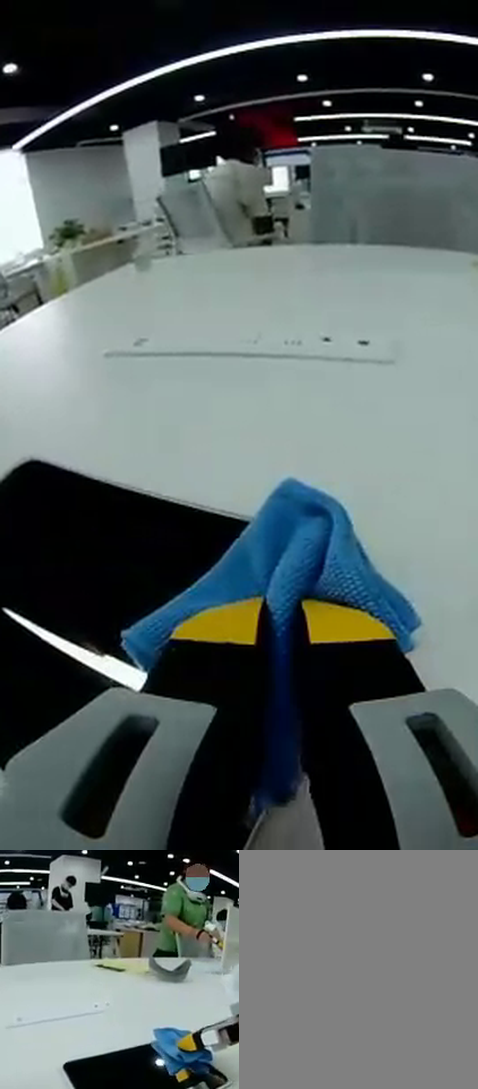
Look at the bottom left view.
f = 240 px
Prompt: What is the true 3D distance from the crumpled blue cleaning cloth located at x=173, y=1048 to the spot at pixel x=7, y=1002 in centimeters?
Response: 44 centimetres.

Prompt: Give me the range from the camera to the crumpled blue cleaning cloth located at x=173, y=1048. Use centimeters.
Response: 39 centimetres.

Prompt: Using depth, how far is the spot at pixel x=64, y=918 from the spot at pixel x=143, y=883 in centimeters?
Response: 573 centimetres.

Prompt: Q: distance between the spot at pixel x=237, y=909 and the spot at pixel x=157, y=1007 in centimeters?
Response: 89 centimetres.

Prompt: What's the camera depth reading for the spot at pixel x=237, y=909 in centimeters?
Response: 118 centimetres.

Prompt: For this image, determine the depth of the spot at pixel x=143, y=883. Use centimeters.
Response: 643 centimetres.

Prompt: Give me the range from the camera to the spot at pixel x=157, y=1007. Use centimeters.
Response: 63 centimetres.

